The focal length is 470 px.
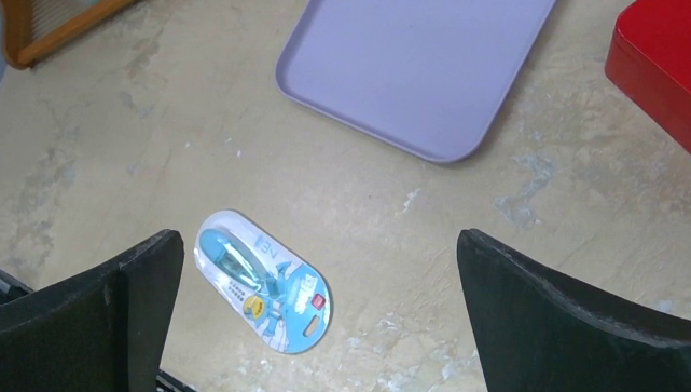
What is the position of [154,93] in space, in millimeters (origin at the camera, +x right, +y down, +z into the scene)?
(-227, -122, 544)

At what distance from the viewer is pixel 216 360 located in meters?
0.44

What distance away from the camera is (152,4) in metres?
0.58

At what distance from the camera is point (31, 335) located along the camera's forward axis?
7.1 cm

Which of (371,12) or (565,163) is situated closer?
(565,163)

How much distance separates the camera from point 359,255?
0.41 metres

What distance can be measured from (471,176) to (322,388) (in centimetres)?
21.5

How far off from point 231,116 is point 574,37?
32.7cm

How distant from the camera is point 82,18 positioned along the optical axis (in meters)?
0.59

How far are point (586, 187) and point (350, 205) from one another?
0.19 metres

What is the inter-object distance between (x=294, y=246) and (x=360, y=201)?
0.07 metres

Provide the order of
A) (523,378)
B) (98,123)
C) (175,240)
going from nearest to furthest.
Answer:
(523,378)
(175,240)
(98,123)

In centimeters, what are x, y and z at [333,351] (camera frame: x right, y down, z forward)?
(-1.0, 13.1, 39.8)

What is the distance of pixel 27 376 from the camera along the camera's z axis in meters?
0.07

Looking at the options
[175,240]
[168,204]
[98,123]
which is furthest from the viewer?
[98,123]

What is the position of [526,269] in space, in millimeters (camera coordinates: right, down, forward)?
(41, 16, 107)

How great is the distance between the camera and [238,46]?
508mm

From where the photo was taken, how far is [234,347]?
43.5 cm

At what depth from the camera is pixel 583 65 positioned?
14.47 inches

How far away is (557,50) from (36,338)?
0.40 meters

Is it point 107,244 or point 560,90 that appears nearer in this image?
point 560,90

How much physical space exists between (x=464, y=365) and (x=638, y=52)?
243 mm
